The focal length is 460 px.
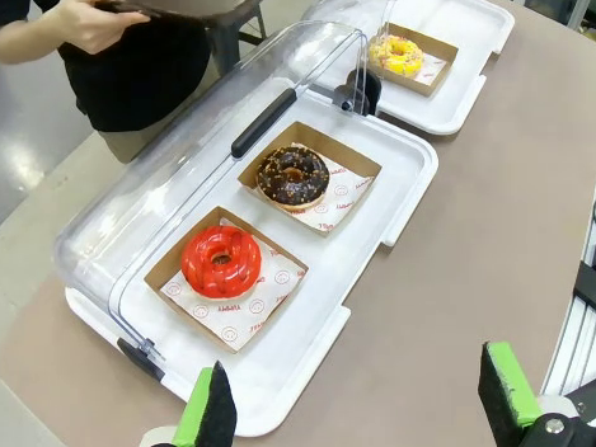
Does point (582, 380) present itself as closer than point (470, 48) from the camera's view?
Yes

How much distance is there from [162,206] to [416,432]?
0.347 meters

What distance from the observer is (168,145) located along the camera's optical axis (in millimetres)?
414

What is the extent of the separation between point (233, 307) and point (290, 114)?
301 mm

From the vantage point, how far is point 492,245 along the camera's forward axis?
571mm

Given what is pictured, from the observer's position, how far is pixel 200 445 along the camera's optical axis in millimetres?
103

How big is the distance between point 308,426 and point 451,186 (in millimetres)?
375

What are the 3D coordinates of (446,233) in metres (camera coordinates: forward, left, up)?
(0.580, -0.194, -0.012)

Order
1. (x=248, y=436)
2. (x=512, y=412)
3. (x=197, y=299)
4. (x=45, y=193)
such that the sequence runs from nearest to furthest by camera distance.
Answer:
(x=512, y=412)
(x=248, y=436)
(x=197, y=299)
(x=45, y=193)

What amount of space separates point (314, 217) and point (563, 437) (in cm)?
49.4

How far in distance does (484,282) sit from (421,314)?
0.321ft

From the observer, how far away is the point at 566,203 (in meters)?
0.609

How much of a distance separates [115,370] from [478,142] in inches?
23.46

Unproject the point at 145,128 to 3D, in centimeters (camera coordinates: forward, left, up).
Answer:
(86.9, 30.3, 18.8)

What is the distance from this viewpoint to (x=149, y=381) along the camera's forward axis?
47.4cm

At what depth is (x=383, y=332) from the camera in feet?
1.672

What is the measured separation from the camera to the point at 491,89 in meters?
0.733

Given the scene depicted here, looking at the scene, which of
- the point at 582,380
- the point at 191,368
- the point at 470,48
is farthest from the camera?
the point at 470,48

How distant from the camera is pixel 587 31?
209.6cm

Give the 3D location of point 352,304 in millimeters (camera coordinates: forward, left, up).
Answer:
(527, -63, -94)

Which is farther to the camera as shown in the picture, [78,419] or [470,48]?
[470,48]

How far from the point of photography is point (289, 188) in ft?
1.880

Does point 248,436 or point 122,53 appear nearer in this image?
point 248,436
